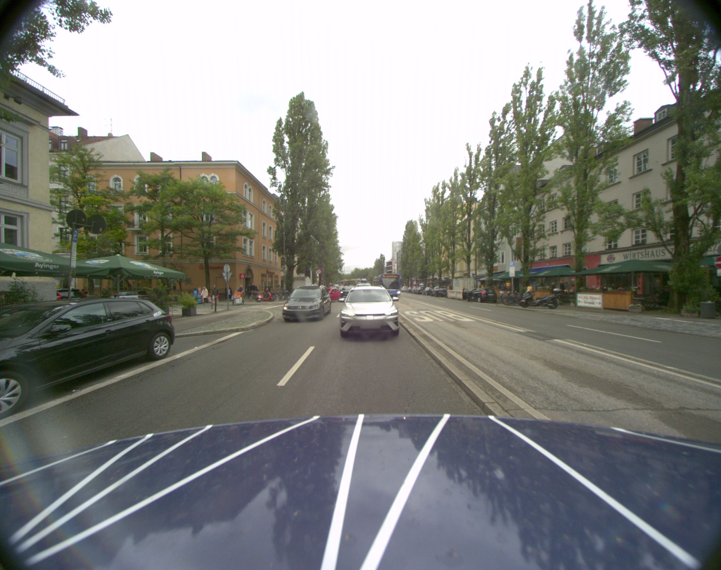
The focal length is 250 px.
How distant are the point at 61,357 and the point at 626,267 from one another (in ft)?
78.6

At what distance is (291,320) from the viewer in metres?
11.1

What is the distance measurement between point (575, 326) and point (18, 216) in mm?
25297

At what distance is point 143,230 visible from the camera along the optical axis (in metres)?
27.3

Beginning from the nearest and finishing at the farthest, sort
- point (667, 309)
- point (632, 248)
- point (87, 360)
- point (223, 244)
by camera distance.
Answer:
1. point (87, 360)
2. point (667, 309)
3. point (632, 248)
4. point (223, 244)

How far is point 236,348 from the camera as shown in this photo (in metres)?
7.17

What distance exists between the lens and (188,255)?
87.3 ft

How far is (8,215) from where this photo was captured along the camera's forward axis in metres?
11.5

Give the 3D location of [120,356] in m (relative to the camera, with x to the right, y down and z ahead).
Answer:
(-4.49, 1.26, 4.70)

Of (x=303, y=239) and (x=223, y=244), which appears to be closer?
(x=223, y=244)

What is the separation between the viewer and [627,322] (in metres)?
11.4

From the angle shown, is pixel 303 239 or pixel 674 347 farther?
pixel 303 239

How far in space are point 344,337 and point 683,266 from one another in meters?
17.9

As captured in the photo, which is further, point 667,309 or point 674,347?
point 667,309

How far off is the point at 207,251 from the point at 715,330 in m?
32.6

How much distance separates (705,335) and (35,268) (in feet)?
68.1

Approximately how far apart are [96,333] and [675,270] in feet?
74.4

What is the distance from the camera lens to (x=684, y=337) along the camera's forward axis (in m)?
8.49

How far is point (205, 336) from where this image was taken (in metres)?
8.66

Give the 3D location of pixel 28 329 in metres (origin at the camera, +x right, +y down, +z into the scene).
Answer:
(-5.98, 0.74, 4.55)

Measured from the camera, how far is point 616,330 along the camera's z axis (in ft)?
31.3

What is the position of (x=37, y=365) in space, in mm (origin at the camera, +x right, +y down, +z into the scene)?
(-4466, 1072, 3485)

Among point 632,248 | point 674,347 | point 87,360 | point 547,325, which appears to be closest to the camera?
point 87,360
